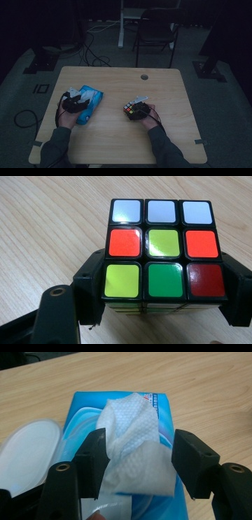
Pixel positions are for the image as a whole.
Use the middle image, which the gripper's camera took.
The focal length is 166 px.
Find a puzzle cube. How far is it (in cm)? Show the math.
Position in the image: (163, 249)
Edge pixels: (105, 256), (221, 256)
Apparent size = 221 − 105 = 116 px
Physical size ≈ 5.4 cm
Distance = focal length × physical size ÷ apparent size = 166 × 5.4 ÷ 116 = 7.7 cm
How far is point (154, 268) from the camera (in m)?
0.073
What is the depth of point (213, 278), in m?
0.072
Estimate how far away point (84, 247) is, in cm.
14.6
